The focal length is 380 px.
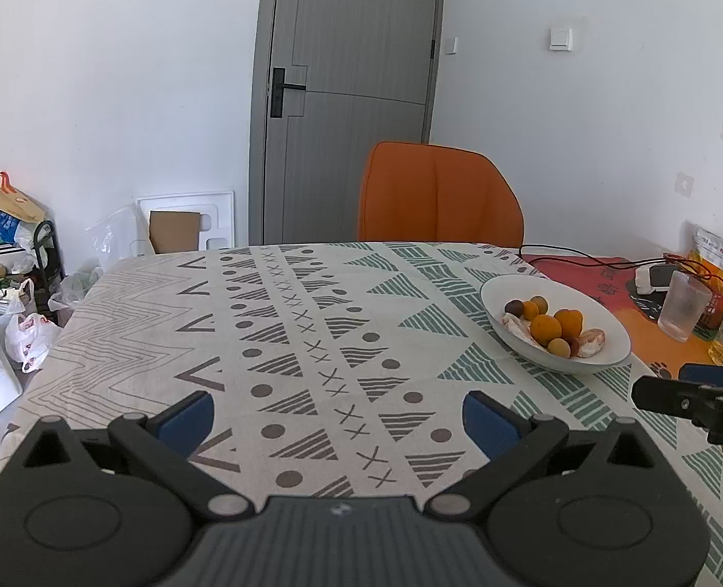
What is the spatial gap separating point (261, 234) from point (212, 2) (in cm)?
116.5

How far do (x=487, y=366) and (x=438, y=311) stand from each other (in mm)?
109

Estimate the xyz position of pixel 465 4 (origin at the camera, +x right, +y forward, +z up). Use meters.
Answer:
(0.501, 1.329, 1.340)

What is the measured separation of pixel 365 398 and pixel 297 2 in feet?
5.687

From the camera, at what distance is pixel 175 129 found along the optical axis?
55.96 inches

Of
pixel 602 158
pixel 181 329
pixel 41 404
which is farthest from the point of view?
pixel 602 158

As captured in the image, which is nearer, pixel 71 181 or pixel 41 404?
pixel 41 404

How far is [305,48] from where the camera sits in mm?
1434

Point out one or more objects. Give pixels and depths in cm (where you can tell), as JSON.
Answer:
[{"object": "orange chair", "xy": [437, 198], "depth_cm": 95.2}, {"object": "ribbed glass", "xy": [682, 305]}, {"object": "white bowl", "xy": [598, 315], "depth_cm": 44.4}, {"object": "bench", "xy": [150, 320], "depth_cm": 37.4}]

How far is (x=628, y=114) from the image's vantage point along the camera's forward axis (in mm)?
775

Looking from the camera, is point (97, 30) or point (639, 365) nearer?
point (639, 365)

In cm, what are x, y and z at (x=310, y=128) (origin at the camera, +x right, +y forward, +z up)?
(-22.9, 162.6, 76.4)

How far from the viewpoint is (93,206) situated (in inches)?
55.63

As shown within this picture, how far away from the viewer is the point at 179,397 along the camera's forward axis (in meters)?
0.280

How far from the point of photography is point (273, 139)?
159.3cm

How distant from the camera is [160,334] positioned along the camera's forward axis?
1.166ft

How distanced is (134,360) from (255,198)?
150.2cm

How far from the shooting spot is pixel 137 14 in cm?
108.9
